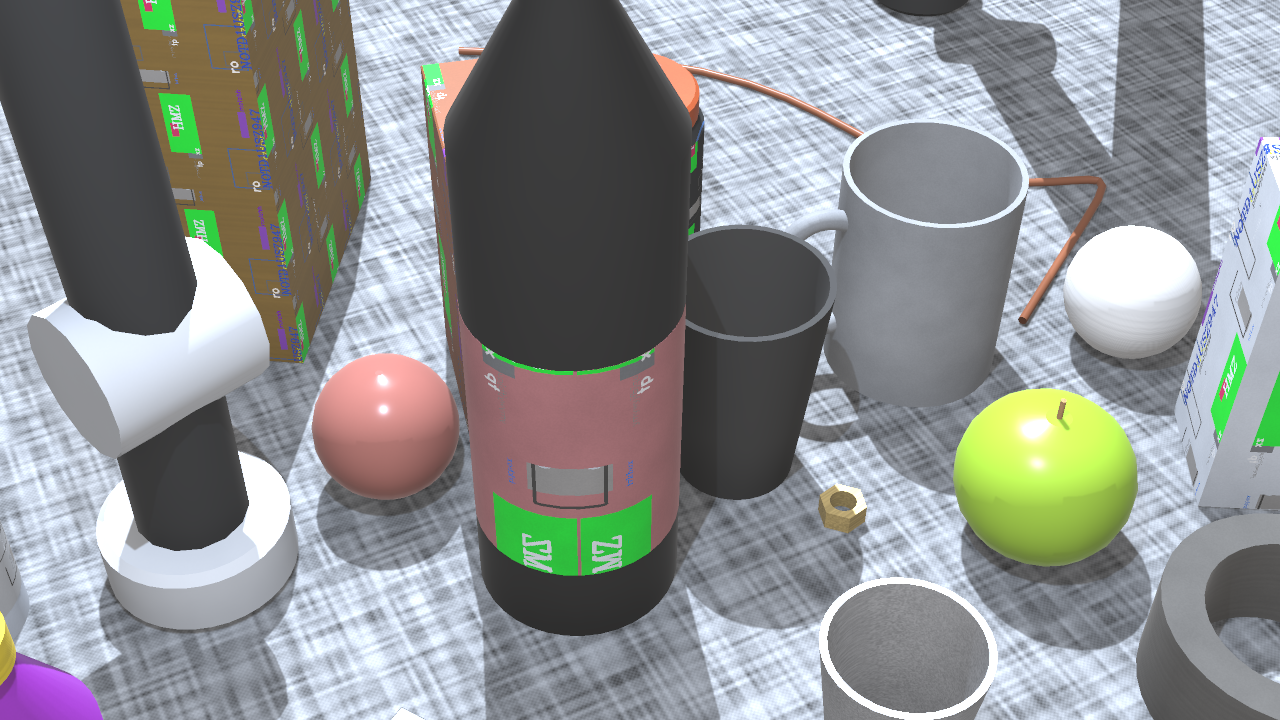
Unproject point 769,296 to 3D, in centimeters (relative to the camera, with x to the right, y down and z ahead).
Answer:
(5.9, -2.9, 76.1)

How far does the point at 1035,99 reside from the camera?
1.018 meters

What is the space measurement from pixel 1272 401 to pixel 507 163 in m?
0.370

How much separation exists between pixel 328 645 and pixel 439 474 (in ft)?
0.306

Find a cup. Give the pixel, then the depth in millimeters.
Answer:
[749, 375], 703 millimeters

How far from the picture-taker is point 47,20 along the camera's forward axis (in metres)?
0.538

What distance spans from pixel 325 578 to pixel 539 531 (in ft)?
0.397

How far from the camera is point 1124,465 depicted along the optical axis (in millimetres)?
705

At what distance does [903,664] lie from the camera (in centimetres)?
65.4

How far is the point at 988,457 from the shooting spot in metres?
0.708

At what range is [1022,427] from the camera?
2.317 feet

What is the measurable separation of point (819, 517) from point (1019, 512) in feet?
0.328

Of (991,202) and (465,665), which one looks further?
(991,202)

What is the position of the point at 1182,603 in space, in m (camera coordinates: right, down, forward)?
(0.218, 0.098, 0.665)

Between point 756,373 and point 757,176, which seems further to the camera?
point 757,176

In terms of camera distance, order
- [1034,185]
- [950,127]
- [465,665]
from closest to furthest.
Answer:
[465,665] → [950,127] → [1034,185]

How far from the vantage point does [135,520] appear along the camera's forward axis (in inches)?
27.59

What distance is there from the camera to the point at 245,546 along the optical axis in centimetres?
70.0
